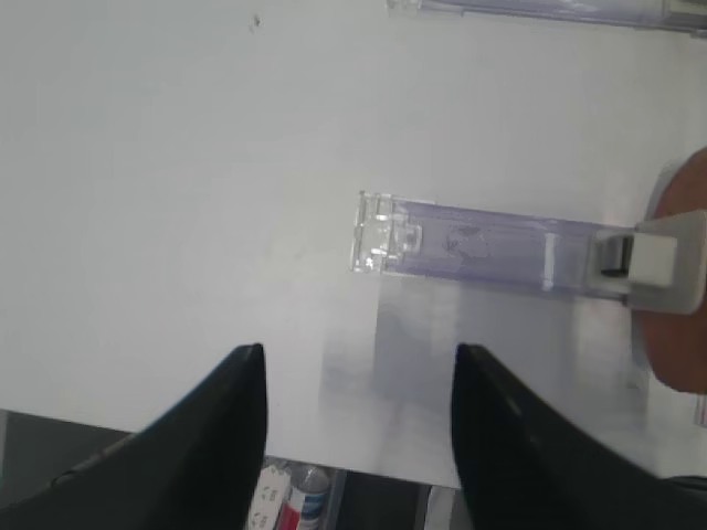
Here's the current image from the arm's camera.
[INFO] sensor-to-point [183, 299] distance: 255 mm
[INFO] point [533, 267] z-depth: 244 mm
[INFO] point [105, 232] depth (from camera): 258 mm
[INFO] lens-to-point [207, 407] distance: 87 mm
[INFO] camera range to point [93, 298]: 258 mm
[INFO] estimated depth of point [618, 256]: 212 mm
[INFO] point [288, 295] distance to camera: 251 mm
